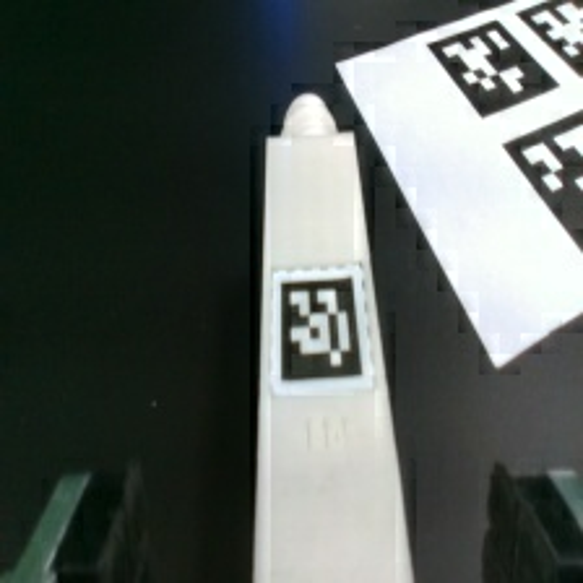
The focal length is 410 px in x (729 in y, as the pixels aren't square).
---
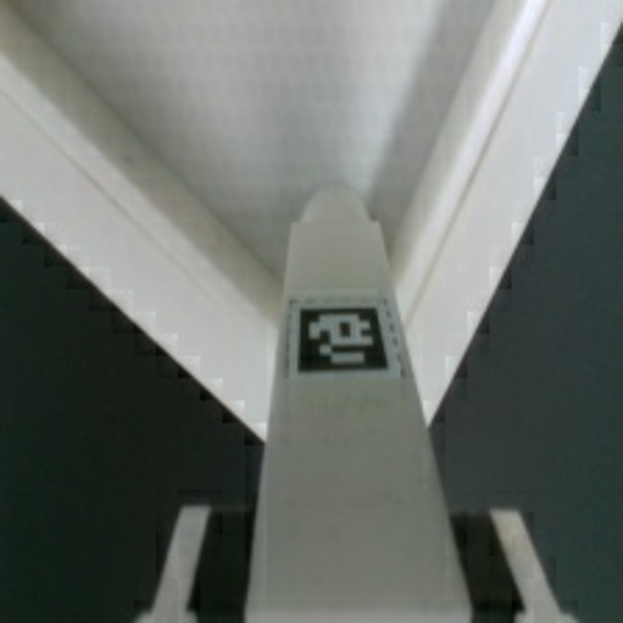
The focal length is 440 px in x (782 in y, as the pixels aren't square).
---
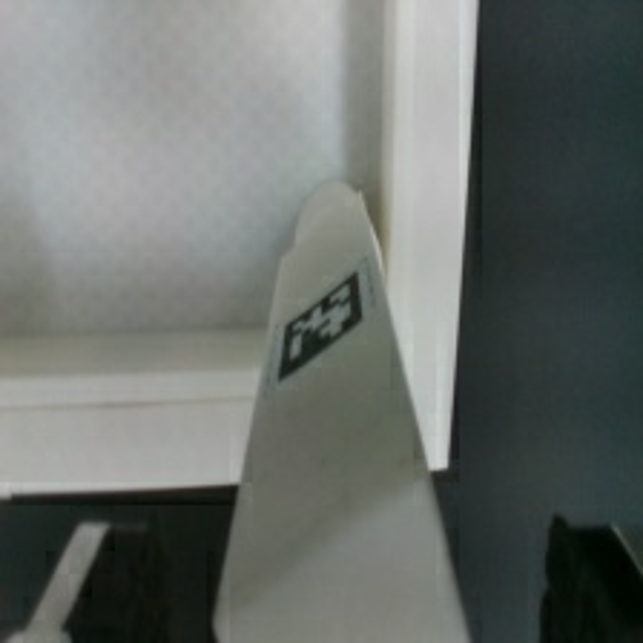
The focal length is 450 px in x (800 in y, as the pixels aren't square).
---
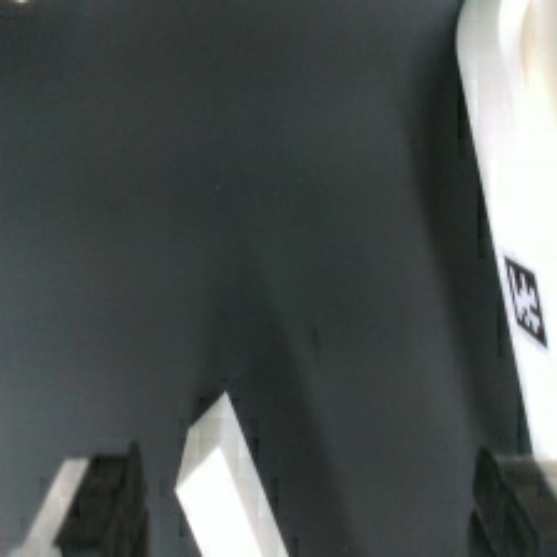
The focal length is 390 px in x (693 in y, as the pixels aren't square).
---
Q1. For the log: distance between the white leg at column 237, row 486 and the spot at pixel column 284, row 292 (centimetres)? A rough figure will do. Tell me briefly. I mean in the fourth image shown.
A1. Roughly 5 centimeters.

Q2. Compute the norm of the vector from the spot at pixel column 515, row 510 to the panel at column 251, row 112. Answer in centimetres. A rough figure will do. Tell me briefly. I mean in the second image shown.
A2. Close to 16 centimeters.

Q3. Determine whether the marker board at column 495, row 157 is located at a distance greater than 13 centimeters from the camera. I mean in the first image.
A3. Yes

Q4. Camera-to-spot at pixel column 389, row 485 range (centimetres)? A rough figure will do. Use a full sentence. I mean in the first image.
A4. The spot at pixel column 389, row 485 sits about 9 centimeters away.

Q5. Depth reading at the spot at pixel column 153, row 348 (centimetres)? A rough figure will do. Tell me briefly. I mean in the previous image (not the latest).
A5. Maybe 19 centimeters.

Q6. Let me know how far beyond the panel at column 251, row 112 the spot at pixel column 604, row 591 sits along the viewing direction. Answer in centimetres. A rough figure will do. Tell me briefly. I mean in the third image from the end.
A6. Looks like 5 centimeters.

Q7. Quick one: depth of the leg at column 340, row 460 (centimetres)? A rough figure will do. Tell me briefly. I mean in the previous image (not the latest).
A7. 7 centimeters from the camera.

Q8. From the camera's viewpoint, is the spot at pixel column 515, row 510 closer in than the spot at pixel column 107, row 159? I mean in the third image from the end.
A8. No

